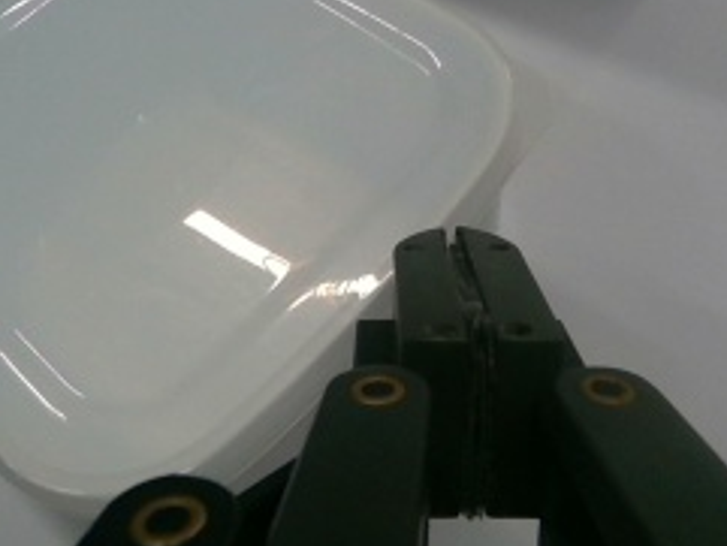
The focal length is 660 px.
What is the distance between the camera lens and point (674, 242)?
0.169m

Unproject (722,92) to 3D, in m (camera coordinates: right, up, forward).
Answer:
(0.106, 0.054, 0.186)

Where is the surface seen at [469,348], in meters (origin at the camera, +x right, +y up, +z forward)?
(0.013, -0.009, 0.081)

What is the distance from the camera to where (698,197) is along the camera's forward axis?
0.173 m

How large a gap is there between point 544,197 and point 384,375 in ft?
0.399

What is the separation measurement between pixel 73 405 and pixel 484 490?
0.137 m

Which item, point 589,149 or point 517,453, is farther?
point 589,149

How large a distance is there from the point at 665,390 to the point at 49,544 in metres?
0.153

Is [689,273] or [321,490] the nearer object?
[321,490]

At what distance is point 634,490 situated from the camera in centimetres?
5.5

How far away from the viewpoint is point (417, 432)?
0.065 metres

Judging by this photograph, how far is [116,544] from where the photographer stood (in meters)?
0.054

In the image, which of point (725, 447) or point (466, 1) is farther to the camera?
point (466, 1)

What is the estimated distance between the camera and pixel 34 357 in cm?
19.0

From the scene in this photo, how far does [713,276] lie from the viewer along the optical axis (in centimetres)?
16.3

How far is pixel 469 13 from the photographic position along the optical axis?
0.217 m

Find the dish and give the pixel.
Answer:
(149, 188)

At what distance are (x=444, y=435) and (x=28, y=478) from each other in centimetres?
13.1
